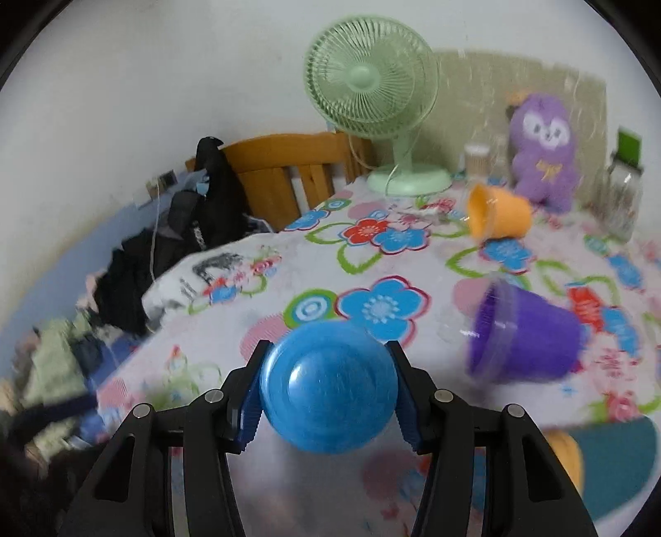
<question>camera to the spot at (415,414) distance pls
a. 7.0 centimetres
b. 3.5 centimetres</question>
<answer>a.</answer>
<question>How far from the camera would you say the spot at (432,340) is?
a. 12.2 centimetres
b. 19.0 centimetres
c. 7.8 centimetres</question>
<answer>b.</answer>
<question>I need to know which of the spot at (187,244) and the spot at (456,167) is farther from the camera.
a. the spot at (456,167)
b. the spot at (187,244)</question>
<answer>b.</answer>
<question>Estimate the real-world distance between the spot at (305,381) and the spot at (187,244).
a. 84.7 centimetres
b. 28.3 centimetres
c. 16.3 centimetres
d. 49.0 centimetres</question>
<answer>a.</answer>
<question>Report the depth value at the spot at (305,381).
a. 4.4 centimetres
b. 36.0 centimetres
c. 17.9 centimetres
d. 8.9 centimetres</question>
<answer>d.</answer>
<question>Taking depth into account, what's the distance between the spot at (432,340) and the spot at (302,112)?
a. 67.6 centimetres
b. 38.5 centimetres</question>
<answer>a.</answer>
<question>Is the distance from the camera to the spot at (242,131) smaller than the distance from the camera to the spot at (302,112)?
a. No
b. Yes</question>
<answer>a.</answer>
